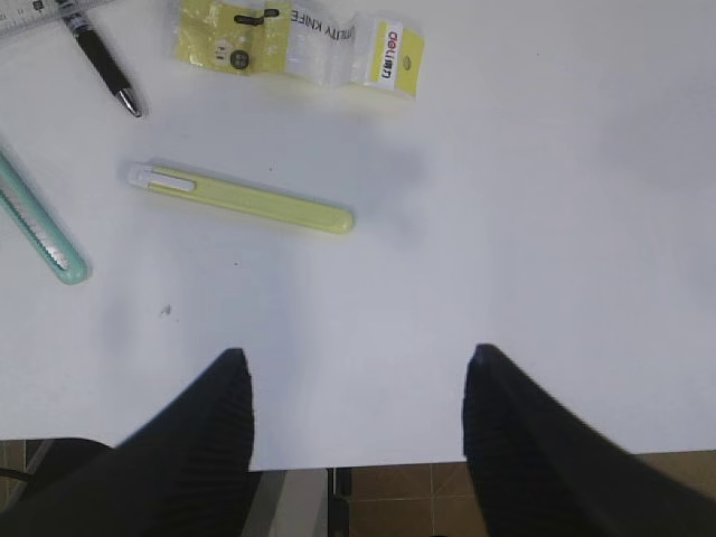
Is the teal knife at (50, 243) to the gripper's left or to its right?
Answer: left
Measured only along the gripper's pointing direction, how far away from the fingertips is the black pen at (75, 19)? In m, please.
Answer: 0.242
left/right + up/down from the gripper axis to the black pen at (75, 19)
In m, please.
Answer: 0.153 to the left; 0.061 up
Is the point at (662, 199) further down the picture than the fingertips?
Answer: no
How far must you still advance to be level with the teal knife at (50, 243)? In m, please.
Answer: 0.194
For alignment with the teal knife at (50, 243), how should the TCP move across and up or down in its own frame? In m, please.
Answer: 0.170 to the left; 0.056 down
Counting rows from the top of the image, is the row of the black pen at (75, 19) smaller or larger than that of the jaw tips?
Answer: smaller
